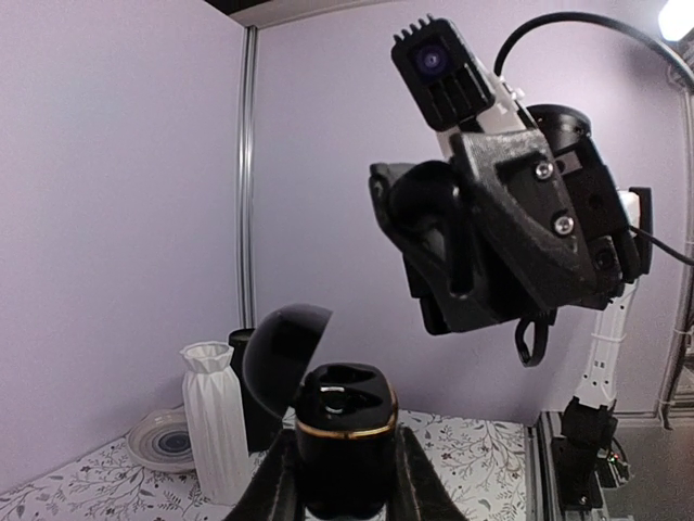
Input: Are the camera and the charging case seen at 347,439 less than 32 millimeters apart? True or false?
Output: False.
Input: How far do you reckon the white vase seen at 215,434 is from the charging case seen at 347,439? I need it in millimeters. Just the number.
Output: 442
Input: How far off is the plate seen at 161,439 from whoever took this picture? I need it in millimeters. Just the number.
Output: 570
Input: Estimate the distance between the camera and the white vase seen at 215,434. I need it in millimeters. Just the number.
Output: 424
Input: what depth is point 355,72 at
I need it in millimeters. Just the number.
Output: 774
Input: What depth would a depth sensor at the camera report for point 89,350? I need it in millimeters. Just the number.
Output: 530
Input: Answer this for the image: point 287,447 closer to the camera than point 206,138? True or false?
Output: True.
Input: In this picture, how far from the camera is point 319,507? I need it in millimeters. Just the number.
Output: 63
